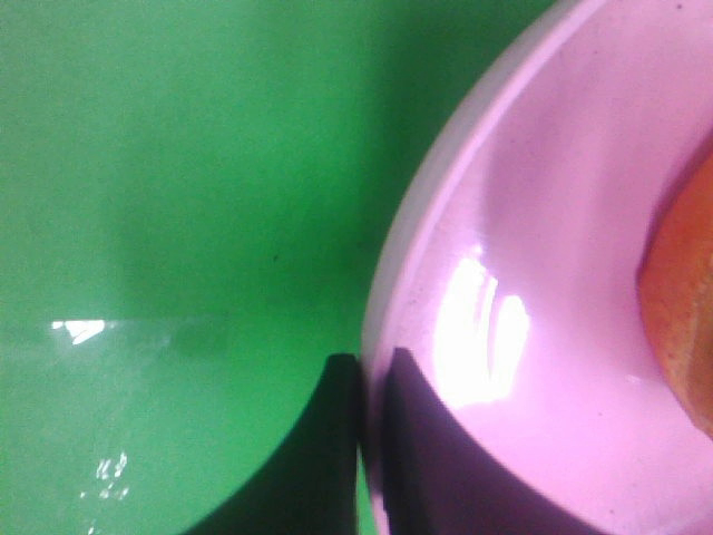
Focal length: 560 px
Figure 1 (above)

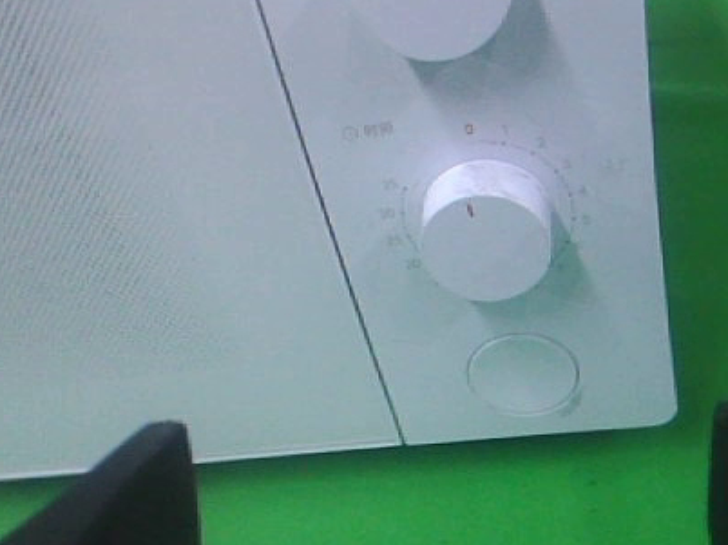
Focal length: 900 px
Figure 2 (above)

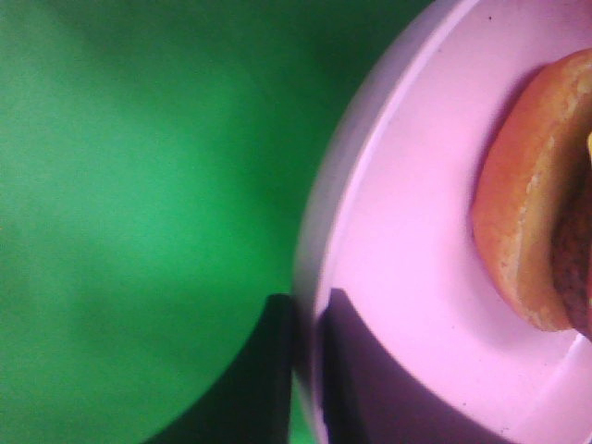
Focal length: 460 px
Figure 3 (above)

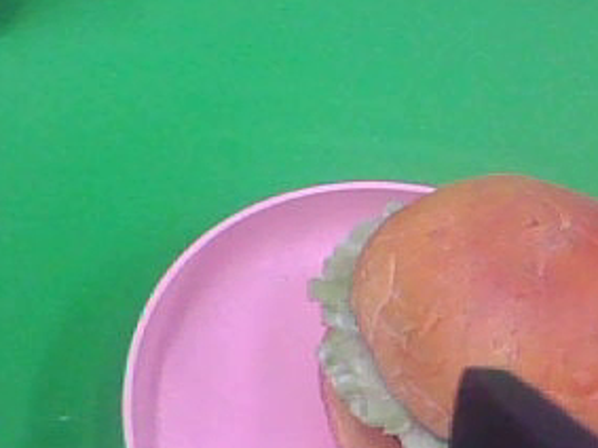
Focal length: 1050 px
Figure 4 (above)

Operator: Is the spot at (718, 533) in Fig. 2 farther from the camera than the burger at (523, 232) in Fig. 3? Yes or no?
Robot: no
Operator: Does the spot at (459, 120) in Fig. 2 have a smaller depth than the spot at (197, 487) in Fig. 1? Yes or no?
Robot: no
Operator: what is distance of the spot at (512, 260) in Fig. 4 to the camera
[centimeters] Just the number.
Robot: 33.4
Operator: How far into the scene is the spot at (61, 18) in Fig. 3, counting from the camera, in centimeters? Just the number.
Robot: 16.5
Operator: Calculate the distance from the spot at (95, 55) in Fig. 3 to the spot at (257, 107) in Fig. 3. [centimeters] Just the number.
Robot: 6.9
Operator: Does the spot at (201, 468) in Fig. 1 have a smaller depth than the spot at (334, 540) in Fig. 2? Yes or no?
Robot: yes
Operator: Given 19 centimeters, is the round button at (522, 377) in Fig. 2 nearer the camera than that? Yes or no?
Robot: no
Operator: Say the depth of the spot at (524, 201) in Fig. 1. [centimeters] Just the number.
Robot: 13.5
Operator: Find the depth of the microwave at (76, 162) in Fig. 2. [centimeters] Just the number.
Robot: 25.6
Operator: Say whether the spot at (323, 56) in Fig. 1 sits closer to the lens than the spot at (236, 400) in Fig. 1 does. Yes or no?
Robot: yes
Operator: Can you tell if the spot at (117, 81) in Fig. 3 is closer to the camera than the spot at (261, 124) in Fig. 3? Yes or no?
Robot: yes
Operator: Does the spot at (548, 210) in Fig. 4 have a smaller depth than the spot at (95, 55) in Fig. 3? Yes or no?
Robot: no
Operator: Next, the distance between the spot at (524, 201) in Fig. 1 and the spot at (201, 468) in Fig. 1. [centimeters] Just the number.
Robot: 10.9
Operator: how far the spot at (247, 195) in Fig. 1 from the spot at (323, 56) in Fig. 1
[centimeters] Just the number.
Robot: 3.6
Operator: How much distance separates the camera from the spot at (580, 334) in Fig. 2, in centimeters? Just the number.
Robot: 27.4
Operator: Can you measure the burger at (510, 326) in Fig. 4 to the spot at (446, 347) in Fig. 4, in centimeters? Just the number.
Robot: 1.9
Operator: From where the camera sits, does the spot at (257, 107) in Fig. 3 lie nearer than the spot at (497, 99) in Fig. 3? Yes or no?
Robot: no
